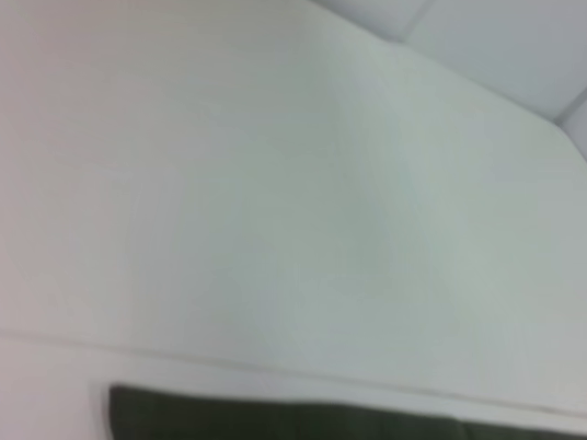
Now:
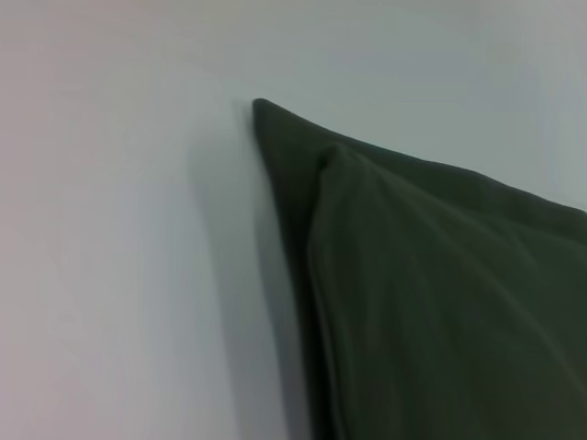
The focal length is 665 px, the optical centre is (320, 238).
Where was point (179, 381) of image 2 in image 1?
out of view
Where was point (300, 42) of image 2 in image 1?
[170, 296]
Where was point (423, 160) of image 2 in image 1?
[290, 404]
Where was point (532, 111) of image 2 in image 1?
[406, 308]
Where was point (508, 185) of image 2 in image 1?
[376, 408]
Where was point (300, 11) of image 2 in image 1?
[172, 259]
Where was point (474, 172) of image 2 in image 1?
[342, 402]
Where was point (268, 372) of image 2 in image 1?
out of view
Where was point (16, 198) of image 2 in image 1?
out of view
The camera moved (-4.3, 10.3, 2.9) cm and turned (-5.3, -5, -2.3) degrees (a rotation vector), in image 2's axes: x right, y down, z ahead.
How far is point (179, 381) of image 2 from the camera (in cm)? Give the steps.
In image 1: out of view, so can't triangulate
Depth by eye ≈ 21.1 cm
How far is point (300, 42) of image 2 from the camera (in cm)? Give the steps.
In image 1: (170, 296)
Lens distortion: small
Corrected for the turn = (170, 296) rotated by (5.3, 5, 2.3) degrees = (229, 229)
Shift in y = 229 - 42 = 187 px
Pixels from centre = 229 - 238 = -9 px
Depth = (focal length · move down - pixels from centre · move ahead) / shift = (665 · 10.3 - (-9) · 2.9) / 187 = (6849.5 - (-26.1)) / 187 = 6875.6 / 187 = 36.8 cm
